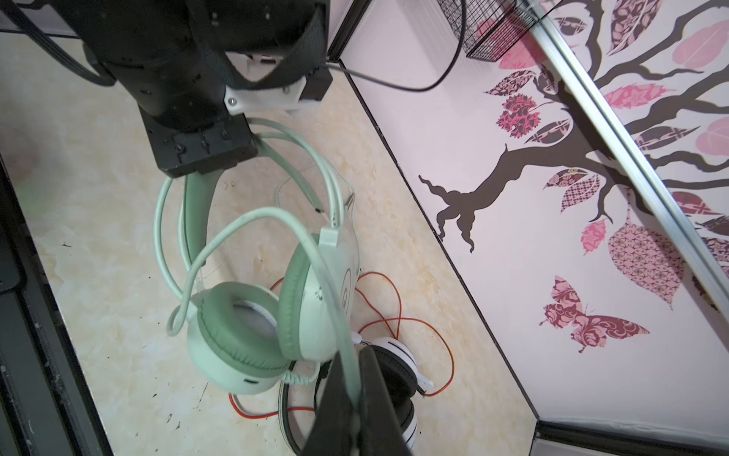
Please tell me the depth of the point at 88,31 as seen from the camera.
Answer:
11.0 centimeters
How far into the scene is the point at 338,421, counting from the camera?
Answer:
6.2 centimeters
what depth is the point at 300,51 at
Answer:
12.9 centimeters
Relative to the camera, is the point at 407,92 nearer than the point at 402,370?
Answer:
no
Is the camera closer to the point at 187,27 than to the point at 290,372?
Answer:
yes
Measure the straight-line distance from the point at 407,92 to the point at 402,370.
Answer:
64.5 centimeters
